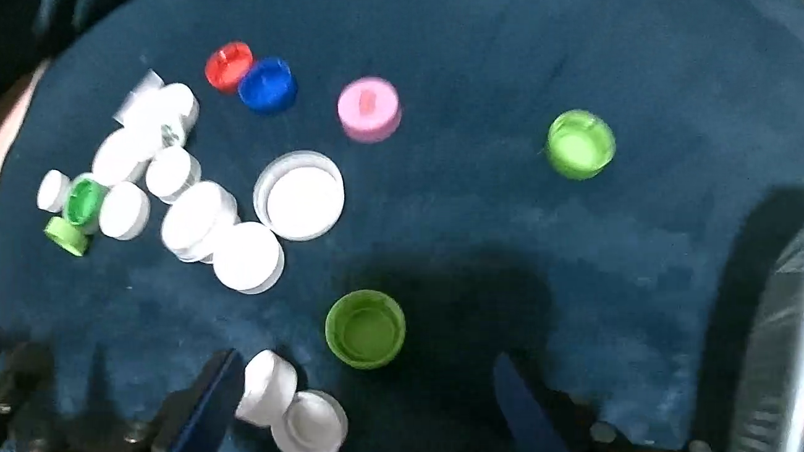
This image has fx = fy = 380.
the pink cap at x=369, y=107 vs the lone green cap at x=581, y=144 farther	the pink cap
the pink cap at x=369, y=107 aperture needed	0.03 m
